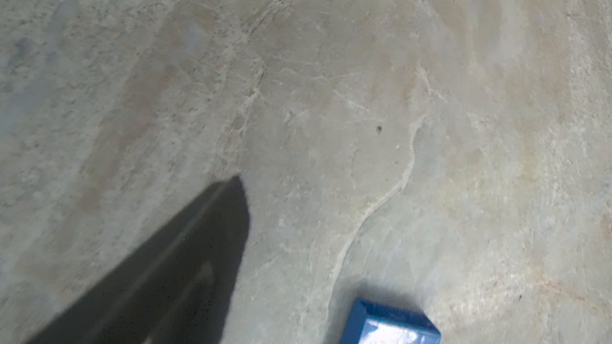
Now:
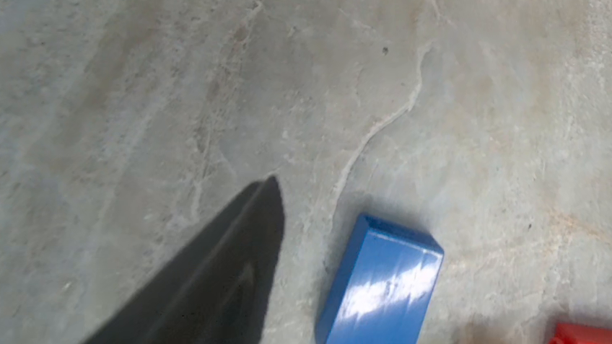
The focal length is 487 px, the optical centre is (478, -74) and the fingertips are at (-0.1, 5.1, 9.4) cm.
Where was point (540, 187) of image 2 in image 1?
[529, 256]
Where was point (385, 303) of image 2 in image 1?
out of view
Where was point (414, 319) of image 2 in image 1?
out of view
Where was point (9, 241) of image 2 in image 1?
out of view
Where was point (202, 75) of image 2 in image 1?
[198, 167]
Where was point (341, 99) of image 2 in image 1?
[336, 181]
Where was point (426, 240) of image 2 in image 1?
[421, 321]
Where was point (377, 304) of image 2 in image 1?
out of view
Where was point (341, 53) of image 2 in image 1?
[336, 135]
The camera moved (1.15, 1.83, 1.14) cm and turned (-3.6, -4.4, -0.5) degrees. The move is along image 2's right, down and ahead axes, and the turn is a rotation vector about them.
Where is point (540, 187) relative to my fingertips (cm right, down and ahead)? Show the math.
In image 1: (529, 256)
Lens distortion: small, but non-square pixels can throw off triangulation
Estimated depth ≈ 21.4 cm
Right of the camera ≈ 2.8 cm
Down from the camera ≈ 10.7 cm
From the fingertips = (right, down, depth) - fingertips = (2.8, 10.7, 21.4) - (-0.1, 5.1, 9.4) = (2.9, 5.6, 12.0) cm
Would the fingertips close on that exact spot? no
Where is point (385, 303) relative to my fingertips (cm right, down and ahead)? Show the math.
In image 1: out of view, so can't triangulate
Estimated depth ≈ 16.8 cm
Right of the camera ≈ -3.2 cm
Down from the camera ≈ 12.2 cm
From the fingertips = (right, down, depth) - fingertips = (-3.2, 12.2, 16.8) - (-0.1, 5.1, 9.4) = (-3.1, 7.1, 7.4) cm
Would the fingertips close on that exact spot? no
